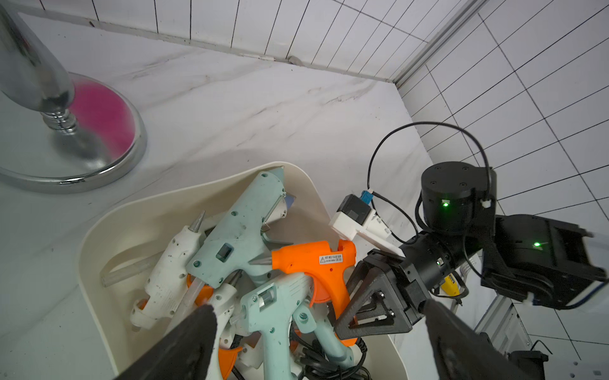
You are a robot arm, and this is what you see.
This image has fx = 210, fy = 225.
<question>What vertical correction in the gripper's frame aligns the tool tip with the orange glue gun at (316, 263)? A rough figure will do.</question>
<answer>Shift 0.08 m down.</answer>
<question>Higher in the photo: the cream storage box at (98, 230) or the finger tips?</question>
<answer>The cream storage box at (98, 230) is higher in the photo.</answer>
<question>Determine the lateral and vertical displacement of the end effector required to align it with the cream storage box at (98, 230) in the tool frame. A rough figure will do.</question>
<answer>Move 0.20 m left and 0.03 m down.</answer>
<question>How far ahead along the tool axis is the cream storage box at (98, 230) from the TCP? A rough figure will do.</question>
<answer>Approximately 0.10 m.</answer>
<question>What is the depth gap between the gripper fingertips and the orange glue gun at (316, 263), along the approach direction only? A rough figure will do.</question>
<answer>It's 0.11 m.</answer>
